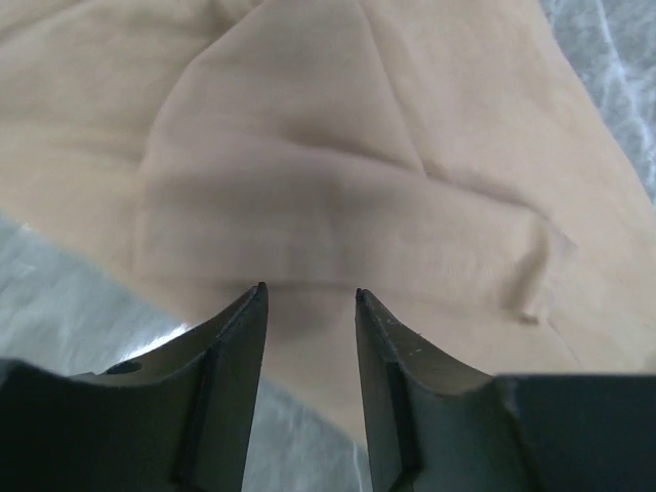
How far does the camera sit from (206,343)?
0.295 ft

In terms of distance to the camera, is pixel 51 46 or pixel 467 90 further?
pixel 467 90

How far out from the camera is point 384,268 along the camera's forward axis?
0.183 m

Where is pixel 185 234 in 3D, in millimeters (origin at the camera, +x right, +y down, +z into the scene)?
(-57, -6, 160)

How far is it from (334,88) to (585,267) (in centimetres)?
17.4

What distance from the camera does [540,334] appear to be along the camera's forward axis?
0.718ft

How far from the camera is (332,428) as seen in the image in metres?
0.208

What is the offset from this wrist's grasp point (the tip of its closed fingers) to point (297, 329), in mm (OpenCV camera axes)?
(-7, 19, 34)

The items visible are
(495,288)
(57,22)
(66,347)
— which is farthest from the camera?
(495,288)

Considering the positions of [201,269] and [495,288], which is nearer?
[201,269]

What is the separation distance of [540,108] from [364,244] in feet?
0.359

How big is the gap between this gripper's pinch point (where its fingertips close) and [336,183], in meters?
0.050

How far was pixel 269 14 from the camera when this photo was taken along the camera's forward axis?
5.85 inches

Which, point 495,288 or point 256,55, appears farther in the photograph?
point 495,288

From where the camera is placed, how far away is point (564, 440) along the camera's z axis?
0.030 metres

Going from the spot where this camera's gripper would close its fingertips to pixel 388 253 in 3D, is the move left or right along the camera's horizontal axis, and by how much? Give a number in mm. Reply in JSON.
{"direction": "right", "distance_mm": 34}

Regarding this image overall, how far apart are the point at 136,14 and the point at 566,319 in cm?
25.5

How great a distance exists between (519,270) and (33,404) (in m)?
0.206

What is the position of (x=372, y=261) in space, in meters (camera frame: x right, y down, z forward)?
(0.021, 0.006, 0.181)

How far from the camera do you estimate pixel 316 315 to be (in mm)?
184

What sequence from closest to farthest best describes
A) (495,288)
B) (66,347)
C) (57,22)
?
(57,22), (66,347), (495,288)

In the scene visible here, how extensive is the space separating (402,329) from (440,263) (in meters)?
0.094

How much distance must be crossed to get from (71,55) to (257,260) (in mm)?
99

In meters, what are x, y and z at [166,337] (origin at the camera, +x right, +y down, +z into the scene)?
(-0.069, 0.038, 0.172)

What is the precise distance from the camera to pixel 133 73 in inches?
5.67

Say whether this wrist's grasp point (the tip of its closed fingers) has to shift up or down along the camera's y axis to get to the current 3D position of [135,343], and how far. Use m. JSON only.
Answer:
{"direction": "down", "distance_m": 0.023}

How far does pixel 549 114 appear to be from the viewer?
0.636 feet
